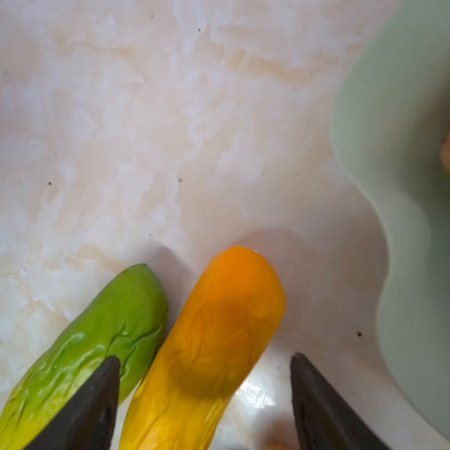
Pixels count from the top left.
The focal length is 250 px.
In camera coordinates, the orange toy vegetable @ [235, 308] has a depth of 107 mm.
